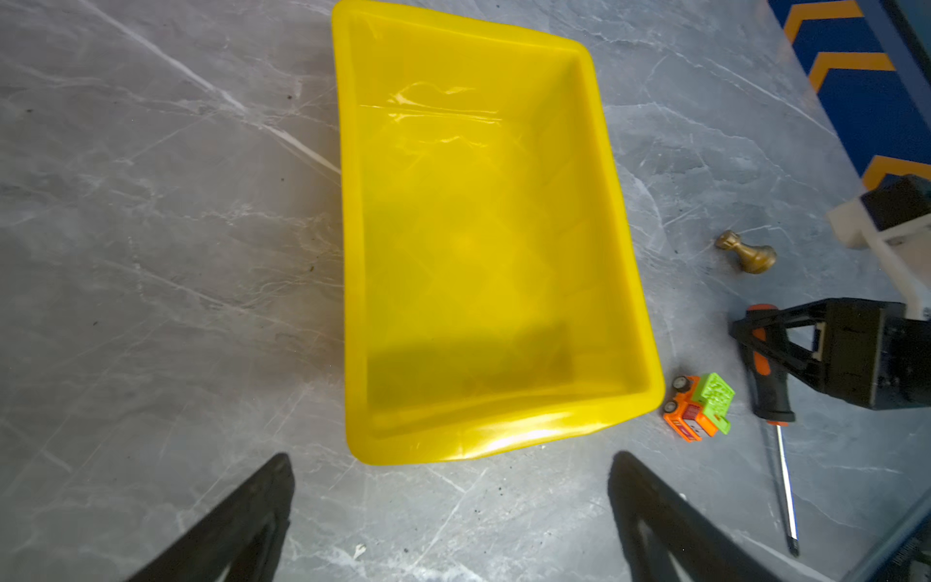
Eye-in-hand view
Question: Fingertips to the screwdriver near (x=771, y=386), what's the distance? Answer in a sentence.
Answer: From the fingertips, the distance to the screwdriver near (x=771, y=386) comes to 34.1 cm.

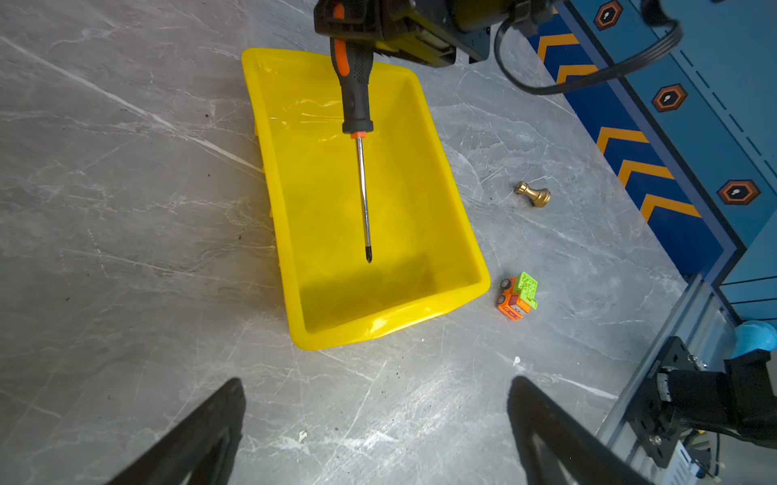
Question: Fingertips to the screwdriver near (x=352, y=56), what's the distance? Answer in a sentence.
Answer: From the fingertips, the distance to the screwdriver near (x=352, y=56) comes to 19.8 cm.

